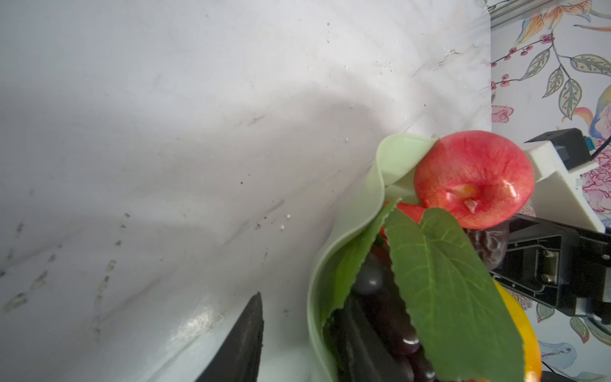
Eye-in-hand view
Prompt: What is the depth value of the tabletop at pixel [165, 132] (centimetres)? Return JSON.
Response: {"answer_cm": 10.1}

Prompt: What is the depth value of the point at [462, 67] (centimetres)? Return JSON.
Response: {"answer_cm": 40.8}

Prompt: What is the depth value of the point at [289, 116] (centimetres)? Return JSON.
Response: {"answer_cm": 14.6}

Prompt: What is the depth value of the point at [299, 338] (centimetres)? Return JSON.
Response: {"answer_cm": 15.2}

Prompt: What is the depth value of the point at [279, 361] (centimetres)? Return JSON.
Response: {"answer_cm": 14.2}

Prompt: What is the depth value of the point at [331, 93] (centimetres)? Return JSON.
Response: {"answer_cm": 17.2}

